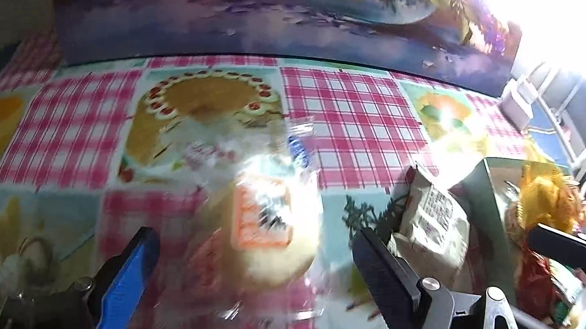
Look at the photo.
1. Before I pick it up, is the orange label at (261, 216) wider than 50 millimetres?
no
2. What's the camera depth reading for the orange label at (261, 216)?
Approximately 101 millimetres.
